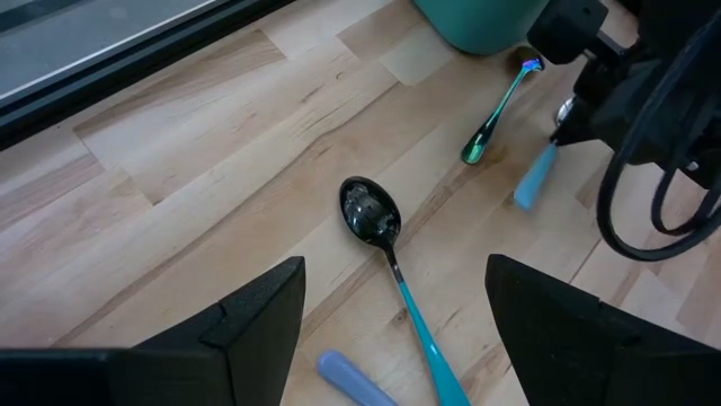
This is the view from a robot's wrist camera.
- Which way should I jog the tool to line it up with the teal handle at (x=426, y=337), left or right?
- right
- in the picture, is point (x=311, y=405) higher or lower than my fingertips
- lower
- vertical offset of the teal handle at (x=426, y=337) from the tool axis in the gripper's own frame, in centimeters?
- down by 12.2 cm
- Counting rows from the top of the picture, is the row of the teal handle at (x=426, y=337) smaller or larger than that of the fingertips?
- larger
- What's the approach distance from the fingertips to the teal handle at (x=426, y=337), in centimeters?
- 11.7 cm
